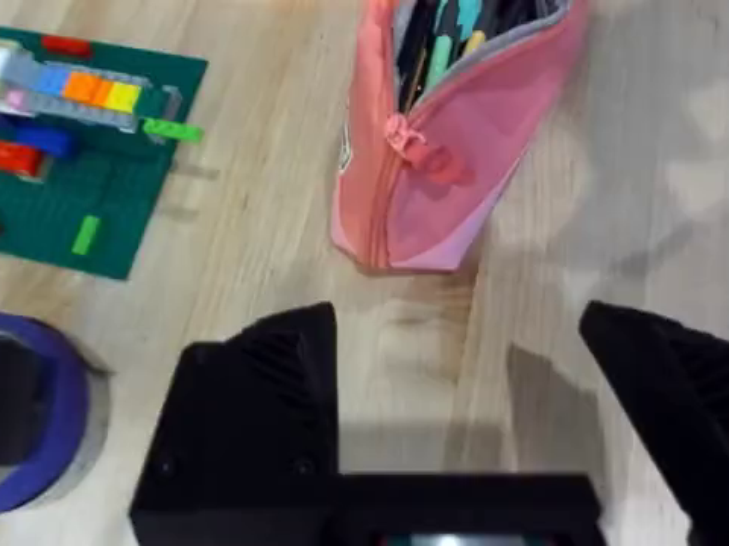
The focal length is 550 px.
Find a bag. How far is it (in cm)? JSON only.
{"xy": [432, 158], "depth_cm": 25.2}
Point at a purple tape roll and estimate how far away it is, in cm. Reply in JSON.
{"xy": [23, 484], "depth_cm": 25.6}
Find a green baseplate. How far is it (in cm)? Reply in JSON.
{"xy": [104, 184], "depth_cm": 34.9}
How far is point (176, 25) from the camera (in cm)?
39.0
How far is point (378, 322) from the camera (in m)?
0.31
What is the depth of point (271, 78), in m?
0.37
